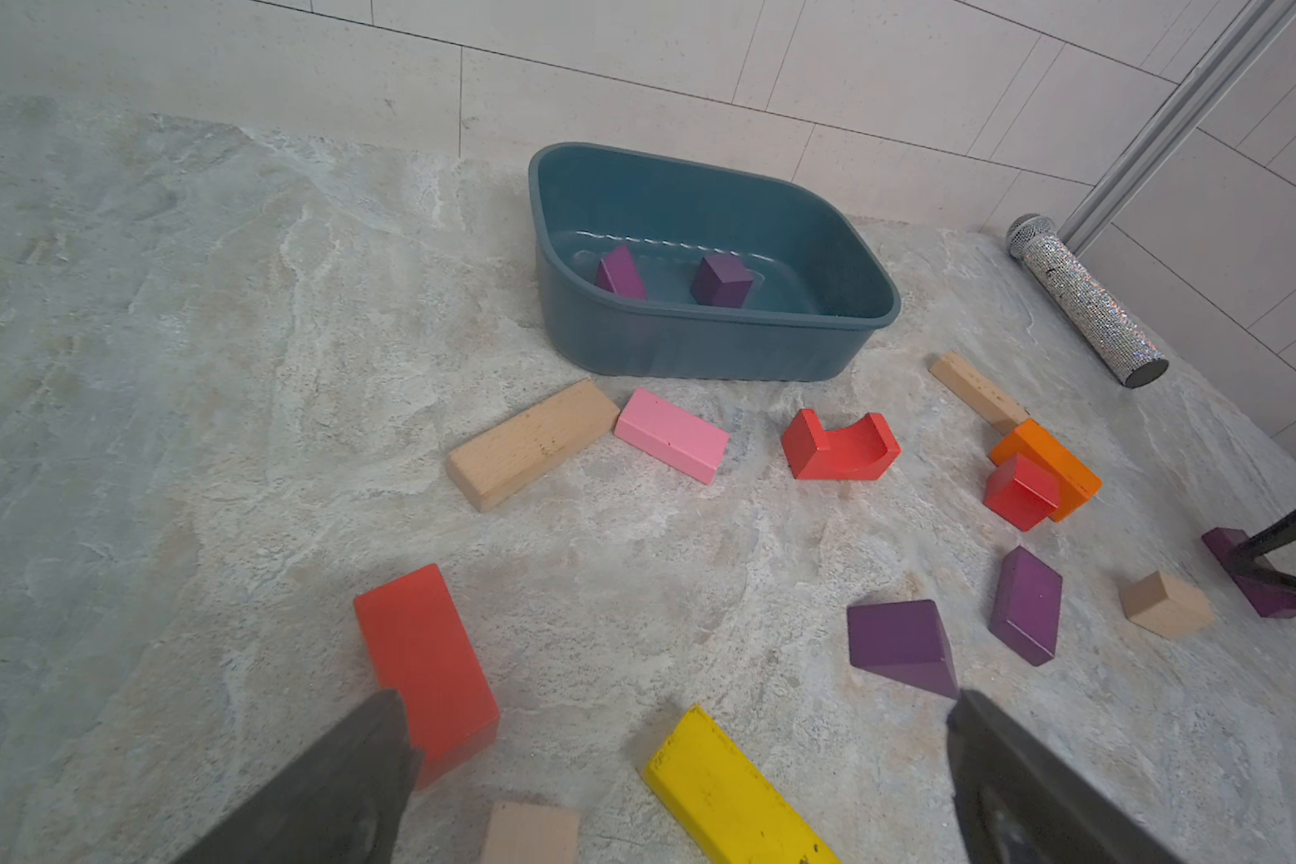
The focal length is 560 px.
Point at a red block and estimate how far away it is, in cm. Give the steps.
Position in the image: (1021, 487)
Edges: (1004, 517), (1041, 467)
Span in the image = √((1041 − 1004)² + (517 − 467)²) = 62 px
True span ≈ 3.9 cm
Distance = focal length × true span ÷ span in the image = 560 × 3.9 ÷ 62 = 35.2 cm
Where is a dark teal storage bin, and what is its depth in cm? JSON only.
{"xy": [683, 210], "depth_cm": 45.2}
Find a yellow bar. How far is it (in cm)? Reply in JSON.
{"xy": [699, 775], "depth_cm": 21.1}
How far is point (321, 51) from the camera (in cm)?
39.9
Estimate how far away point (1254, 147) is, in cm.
65.5
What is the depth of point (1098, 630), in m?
0.339
